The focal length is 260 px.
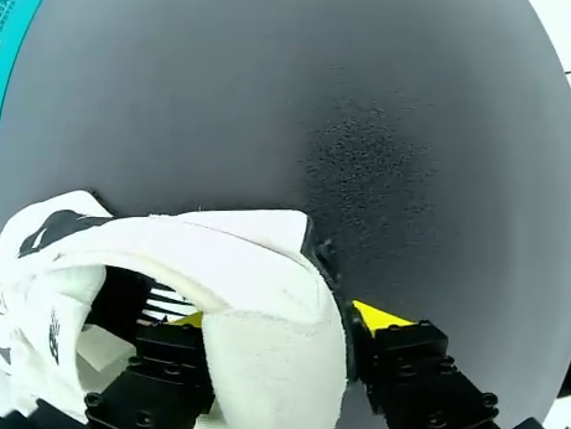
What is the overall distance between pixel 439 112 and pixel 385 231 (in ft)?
0.266

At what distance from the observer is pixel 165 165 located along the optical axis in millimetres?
148

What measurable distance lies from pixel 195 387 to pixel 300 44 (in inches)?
7.02

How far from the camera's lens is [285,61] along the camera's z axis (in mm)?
138

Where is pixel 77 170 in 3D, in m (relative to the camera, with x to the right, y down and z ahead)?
(-0.165, -0.033, 0.156)

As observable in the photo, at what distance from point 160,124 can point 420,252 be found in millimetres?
177

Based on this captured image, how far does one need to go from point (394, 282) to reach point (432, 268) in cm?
2.5

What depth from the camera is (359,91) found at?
0.135 metres

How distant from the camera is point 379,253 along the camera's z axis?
137 millimetres

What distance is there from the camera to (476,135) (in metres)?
0.128

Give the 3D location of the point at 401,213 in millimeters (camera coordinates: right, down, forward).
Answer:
(64, 0, 135)

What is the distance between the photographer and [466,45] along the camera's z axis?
0.125 metres

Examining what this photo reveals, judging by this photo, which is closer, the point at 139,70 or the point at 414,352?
the point at 414,352

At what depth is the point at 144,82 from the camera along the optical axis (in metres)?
0.148

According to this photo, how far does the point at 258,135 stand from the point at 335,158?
1.75 inches

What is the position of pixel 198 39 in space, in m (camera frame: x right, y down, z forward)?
(-0.061, -0.120, 0.144)

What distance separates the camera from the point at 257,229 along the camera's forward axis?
0.122 m

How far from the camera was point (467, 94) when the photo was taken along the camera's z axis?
0.419ft

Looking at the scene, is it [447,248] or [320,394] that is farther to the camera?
[447,248]

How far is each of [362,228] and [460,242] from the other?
0.064 meters

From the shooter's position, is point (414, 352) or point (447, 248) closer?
point (414, 352)
